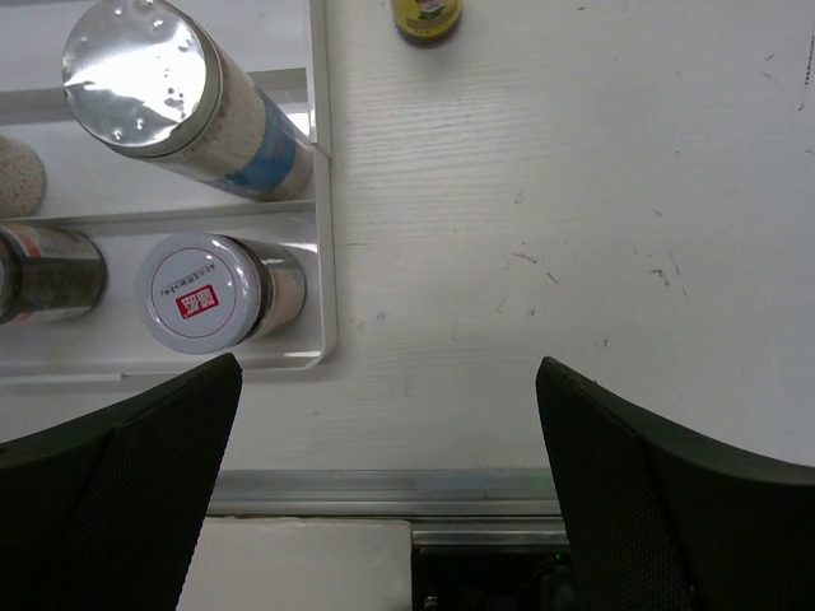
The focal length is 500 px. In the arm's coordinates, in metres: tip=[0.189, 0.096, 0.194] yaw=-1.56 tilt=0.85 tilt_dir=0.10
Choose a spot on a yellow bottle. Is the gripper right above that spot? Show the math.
Yellow bottle: pixel (423, 19)
Spot straight below the gripper: (428, 325)
Error right in the picture ≈ -0.002 m
Error up in the picture ≈ 0.182 m
Picture right, in the arm's axes = (cos(yaw), sin(yaw)) = (cos(-1.56), sin(-1.56)) = (0.011, -1.000)
Picture up, in the arm's axes = (-sin(yaw), cos(yaw)) = (1.000, 0.011)
Move = error right × picture right + error up × picture up = -0.002 × (0.011, -1.000) + 0.182 × (1.000, 0.011) = (0.182, 0.004) m
New position = tip + move = (0.189, 0.096) + (0.182, 0.004) = (0.371, 0.100) m
Distance to move = √(0.182² + 0.004²) = 0.182 m
Lined up (within 0.02 m)? 0.182 ≥ 0.02, so no
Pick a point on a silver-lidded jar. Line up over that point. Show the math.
Silver-lidded jar: pixel (154, 89)
Spot straight below the gripper: (428, 325)
Error right in the picture ≈ -0.092 m
Error up in the picture ≈ 0.097 m
Picture right, in the arm's axes = (cos(yaw), sin(yaw)) = (cos(-1.56), sin(-1.56)) = (0.011, -1.000)
Picture up, in the arm's axes = (-sin(yaw), cos(yaw)) = (1.000, 0.011)
Move = error right × picture right + error up × picture up = -0.092 × (0.011, -1.000) + 0.097 × (1.000, 0.011) = (0.096, 0.093) m
New position = tip + move = (0.189, 0.096) + (0.096, 0.093) = (0.285, 0.189) m
Distance to move = √(0.096² + 0.093²) = 0.134 m
Lined up to begin with (within 0.02 m)? 0.134 ≥ 0.02, so no
